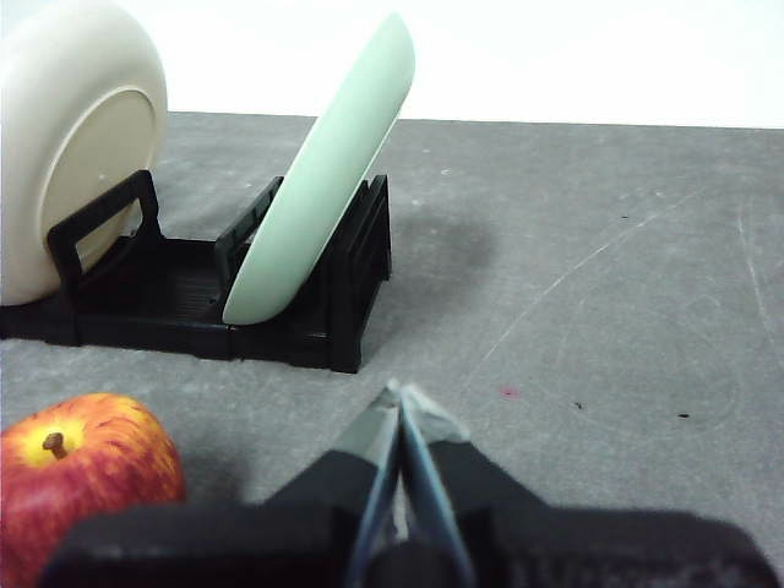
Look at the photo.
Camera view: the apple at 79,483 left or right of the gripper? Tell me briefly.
That's left.
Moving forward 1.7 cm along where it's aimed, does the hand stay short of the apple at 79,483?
Yep
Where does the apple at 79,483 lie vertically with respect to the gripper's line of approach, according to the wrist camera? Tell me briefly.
You need 5 cm down.
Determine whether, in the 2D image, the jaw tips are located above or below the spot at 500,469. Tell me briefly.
The jaw tips appear above the spot at 500,469 in the 2D image.
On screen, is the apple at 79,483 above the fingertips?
Nope.
